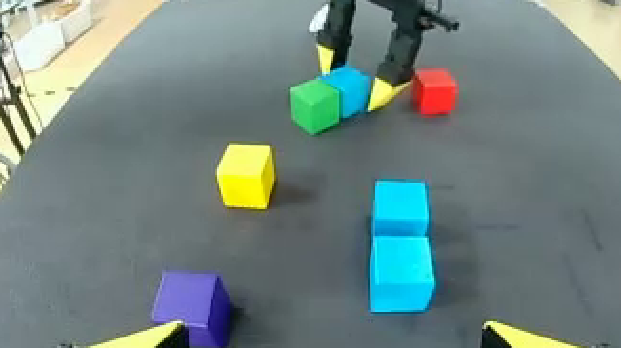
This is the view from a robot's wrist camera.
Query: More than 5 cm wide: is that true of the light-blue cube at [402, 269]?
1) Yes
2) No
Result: 2
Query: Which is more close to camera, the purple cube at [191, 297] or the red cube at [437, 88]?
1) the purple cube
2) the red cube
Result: 1
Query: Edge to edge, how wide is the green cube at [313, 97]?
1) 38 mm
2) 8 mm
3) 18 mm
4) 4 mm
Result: 1
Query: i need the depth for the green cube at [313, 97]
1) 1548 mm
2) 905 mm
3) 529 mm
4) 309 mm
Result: 4
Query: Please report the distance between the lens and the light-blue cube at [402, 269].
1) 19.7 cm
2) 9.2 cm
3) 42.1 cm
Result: 1
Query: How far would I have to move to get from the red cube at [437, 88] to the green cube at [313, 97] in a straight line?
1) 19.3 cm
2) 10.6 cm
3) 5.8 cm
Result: 2
